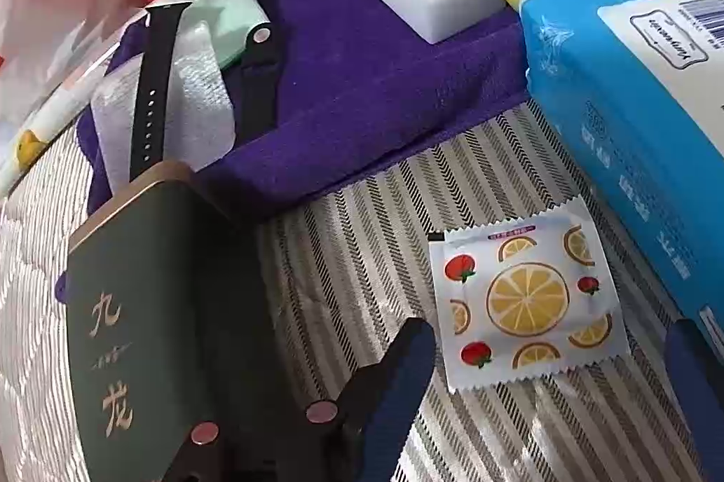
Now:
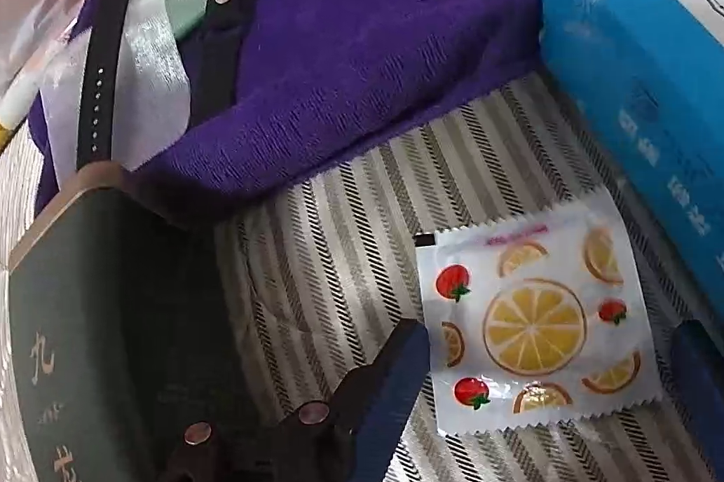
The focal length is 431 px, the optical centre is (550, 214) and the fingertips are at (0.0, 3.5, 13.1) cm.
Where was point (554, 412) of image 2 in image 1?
[546, 365]
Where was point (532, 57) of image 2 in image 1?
[522, 91]
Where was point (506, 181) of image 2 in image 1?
[502, 190]
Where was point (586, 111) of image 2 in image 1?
[562, 132]
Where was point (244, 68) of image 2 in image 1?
[281, 99]
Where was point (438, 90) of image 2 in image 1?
[447, 117]
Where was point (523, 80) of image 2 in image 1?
[516, 110]
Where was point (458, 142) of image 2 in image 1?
[463, 160]
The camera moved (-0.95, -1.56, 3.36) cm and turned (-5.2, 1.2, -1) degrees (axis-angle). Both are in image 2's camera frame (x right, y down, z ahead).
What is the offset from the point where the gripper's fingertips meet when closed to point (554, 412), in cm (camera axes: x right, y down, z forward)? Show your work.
Same point in image 1: (546, 365)
Lens distortion: too large to triangulate
Depth ~ 11.4 cm
Right of the camera ~ 0.1 cm
Down from the camera ~ 5.7 cm
From the fingertips = (right, down, depth) - fingertips = (0.1, 5.7, 11.4) - (0.0, 3.5, 13.1) = (0.1, 2.2, -1.7) cm
Is that point where the fingertips would close? maybe
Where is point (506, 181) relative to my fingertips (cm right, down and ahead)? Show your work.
Same point in image 1: (502, 190)
Lens distortion: small
Corrected for the turn = (502, 190) rotated by (5.2, -1.2, 1) degrees = (493, 149)
Shift in y = 149 - 181 = -32 px
Pixels from centre = 149 - 214 = -65 px
Depth = (focal length * move down - pixels from centre * move ahead) / shift = (431 * (-1.56) - (-65) * 3.36) / (-32) = (-672.36 - (-218.4)) / (-32) = -453.96 / (-32) = 14.2 cm
Right of the camera = (x - centre x) * depth / focal length = (506 - 550) * 14.2 / 431 = -1.4 cm
Down from the camera = (y - centre y) * depth / focal length = (181 - 214) * 14.2 / 431 = -1.1 cm
From the fingertips = (right, down, depth) - fingertips = (-1.4, -1.1, 14.2) - (0.0, 3.5, 13.1) = (-1.4, -4.6, 1.1) cm
Is that point where the fingertips would close? no
